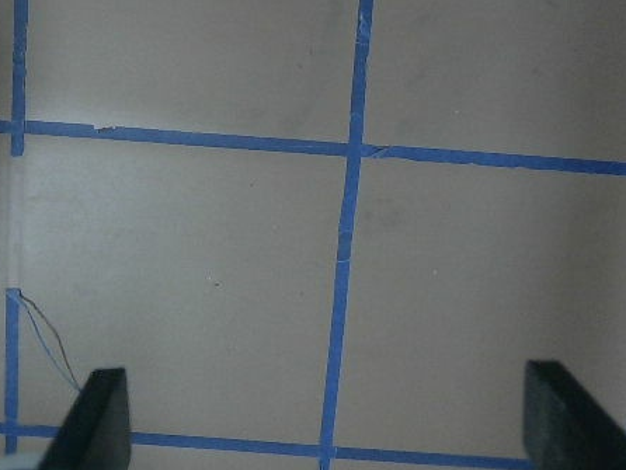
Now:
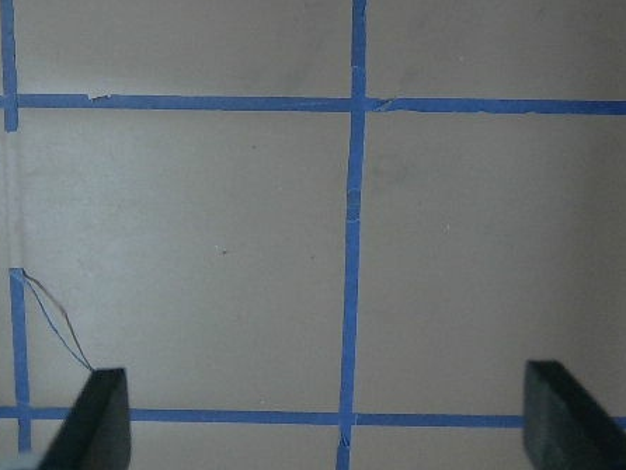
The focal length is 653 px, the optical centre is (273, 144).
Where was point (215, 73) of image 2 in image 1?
[218, 112]
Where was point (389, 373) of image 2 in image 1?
[369, 410]
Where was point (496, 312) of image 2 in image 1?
[476, 356]
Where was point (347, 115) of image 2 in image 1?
[343, 159]
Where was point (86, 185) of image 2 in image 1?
[86, 212]
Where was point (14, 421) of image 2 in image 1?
[2, 437]
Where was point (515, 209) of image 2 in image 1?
[500, 259]
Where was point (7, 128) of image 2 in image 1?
[13, 153]
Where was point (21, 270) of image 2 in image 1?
[18, 290]
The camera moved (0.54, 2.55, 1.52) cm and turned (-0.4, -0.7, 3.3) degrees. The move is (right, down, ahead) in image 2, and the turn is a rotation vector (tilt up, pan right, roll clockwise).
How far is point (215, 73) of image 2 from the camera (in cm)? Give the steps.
In image 1: (218, 112)
Lens distortion: small
Corrected for the turn = (218, 112) rotated by (0.4, 0.7, -3.3) degrees = (224, 110)
Parallax in y = 110 - 73 = 37 px
Pixels from centre = 110 - 144 = -34 px
Depth = (focal length * move down - pixels from centre * move ahead) / parallax = (653 * 2.55 - (-34) * 1.52) / 37 = (1665.15 - (-51.68)) / 37 = 1716.83 / 37 = 46.4 cm
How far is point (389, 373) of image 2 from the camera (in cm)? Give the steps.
In image 1: (369, 410)
Lens distortion: small
Corrected for the turn = (369, 410) rotated by (0.4, 0.7, -3.3) degrees = (392, 399)
Parallax in y = 399 - 373 = 26 px
Pixels from centre = 399 - 144 = 255 px
Depth = (focal length * move down - pixels from centre * move ahead) / parallax = (653 * 2.55 - 255 * 1.52) / 26 = (1665.15 - 387.6) / 26 = 1277.55 / 26 = 49.1 cm
